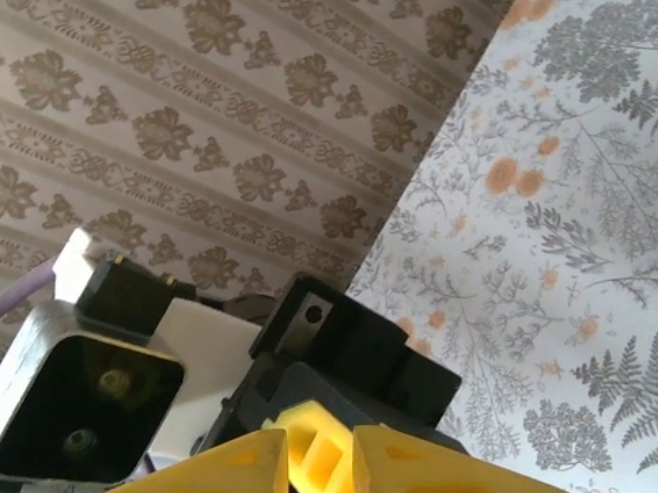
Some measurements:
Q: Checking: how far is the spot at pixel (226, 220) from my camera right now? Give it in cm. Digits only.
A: 70.8
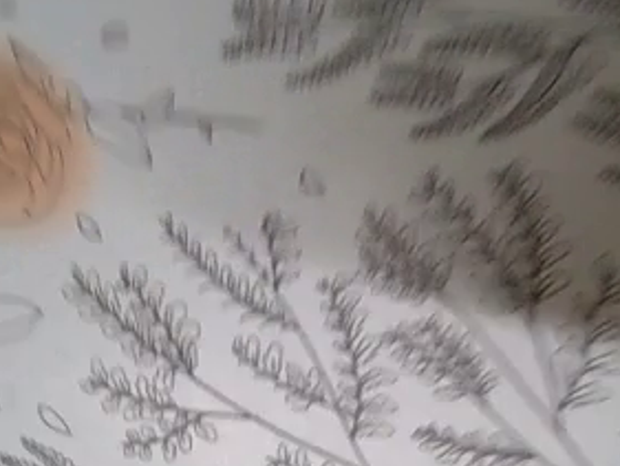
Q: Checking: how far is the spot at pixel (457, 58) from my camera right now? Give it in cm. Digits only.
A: 11.7
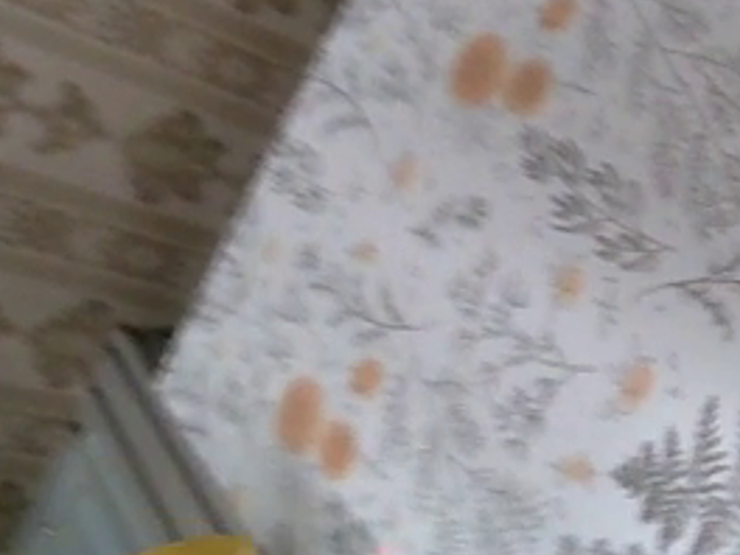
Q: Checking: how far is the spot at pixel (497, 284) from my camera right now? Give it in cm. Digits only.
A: 49.9
